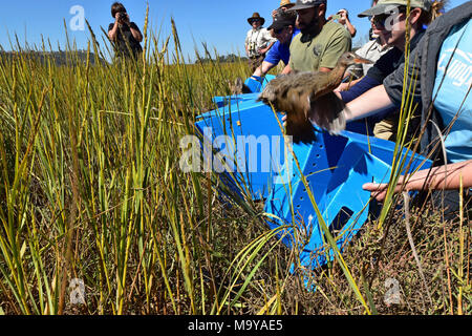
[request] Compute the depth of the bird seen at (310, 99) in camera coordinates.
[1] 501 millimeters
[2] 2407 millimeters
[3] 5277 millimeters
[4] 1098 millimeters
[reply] [4] 1098 millimeters
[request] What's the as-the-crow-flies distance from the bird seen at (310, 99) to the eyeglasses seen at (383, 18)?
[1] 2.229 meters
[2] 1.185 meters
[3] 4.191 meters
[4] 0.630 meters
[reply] [4] 0.630 meters
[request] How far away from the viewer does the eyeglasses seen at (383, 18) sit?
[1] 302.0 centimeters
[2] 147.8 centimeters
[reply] [2] 147.8 centimeters
